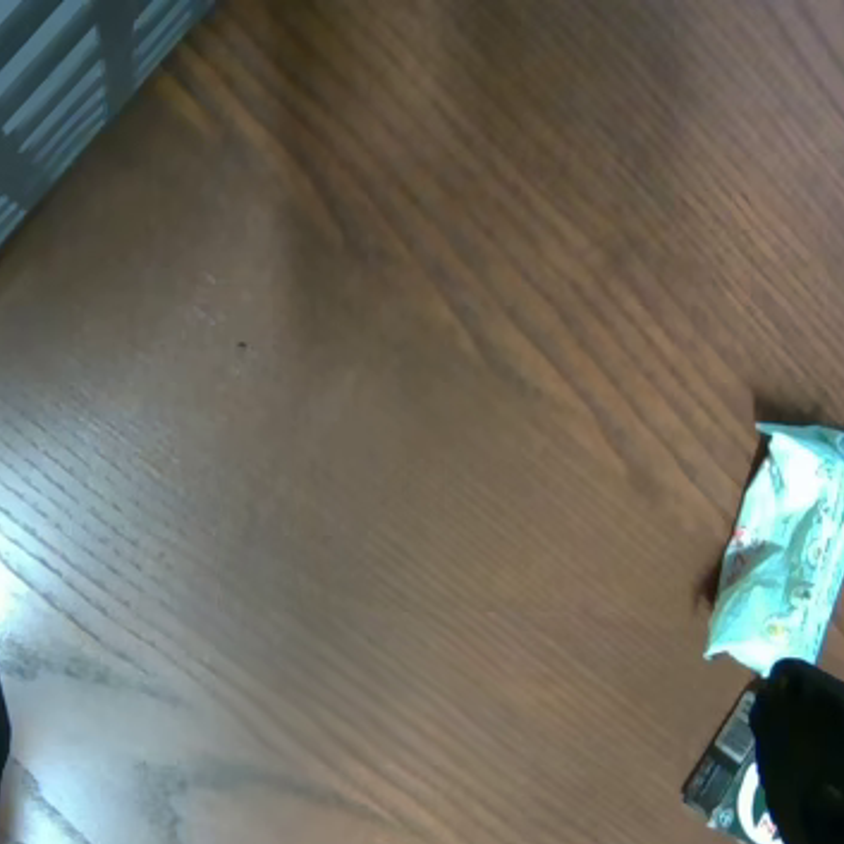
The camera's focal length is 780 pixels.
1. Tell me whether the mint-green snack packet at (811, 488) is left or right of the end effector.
right
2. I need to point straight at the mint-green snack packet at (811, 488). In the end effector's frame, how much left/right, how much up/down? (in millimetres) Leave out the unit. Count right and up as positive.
(189, -96)
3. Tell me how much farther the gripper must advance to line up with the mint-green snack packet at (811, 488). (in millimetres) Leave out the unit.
218
